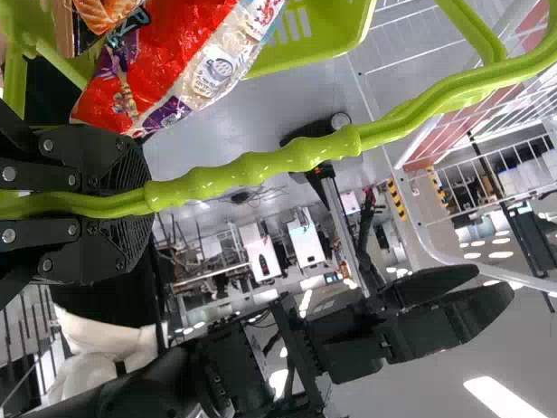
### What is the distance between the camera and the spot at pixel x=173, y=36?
roughly 0.189 m

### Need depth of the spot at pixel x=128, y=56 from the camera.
roughly 0.200 m

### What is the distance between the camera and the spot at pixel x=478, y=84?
roughly 0.139 m

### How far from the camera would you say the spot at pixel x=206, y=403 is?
roughly 0.303 m

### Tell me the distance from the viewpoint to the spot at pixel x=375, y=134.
roughly 0.136 m

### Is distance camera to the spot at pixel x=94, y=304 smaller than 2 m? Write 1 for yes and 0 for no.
1

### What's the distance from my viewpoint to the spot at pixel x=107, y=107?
roughly 0.214 m

